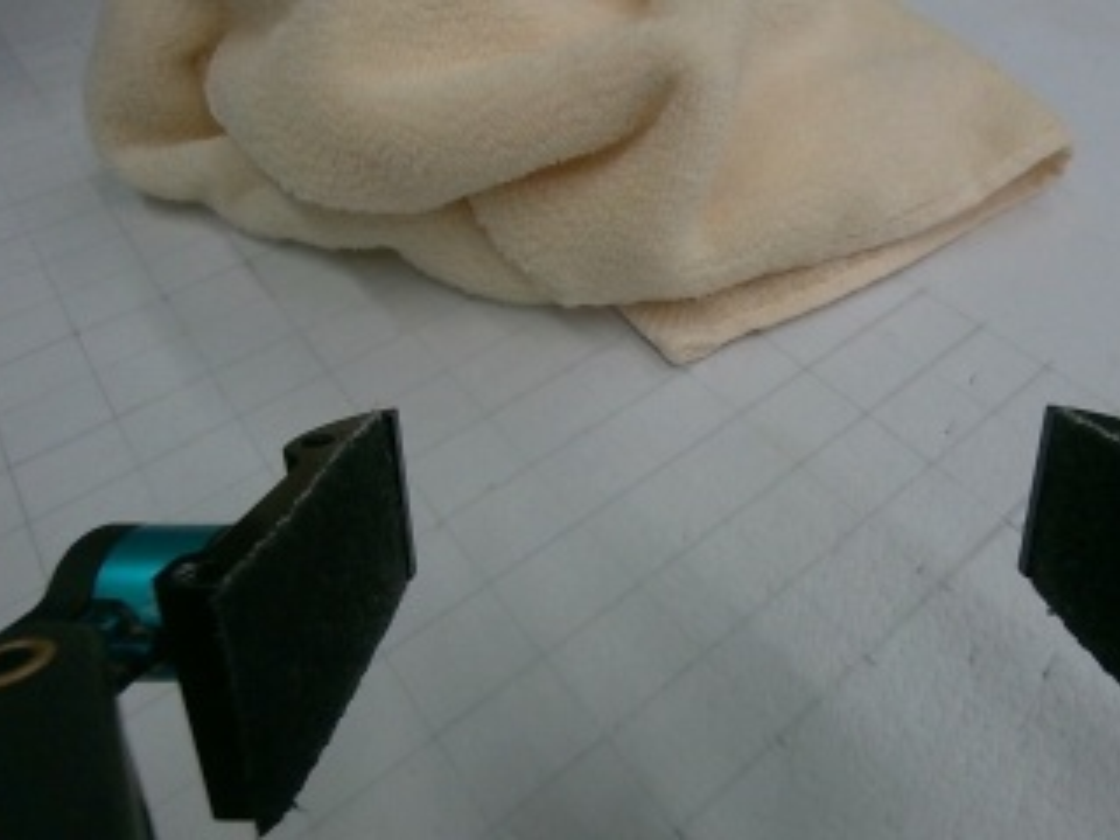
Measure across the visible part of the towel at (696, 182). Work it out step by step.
True size ~ 28.9 cm
Endpoints: (127, 182), (1041, 182)
Apparent size = 1041 - 127 = 914 px
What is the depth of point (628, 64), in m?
0.167
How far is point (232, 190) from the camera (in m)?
0.227
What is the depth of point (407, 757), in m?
0.133
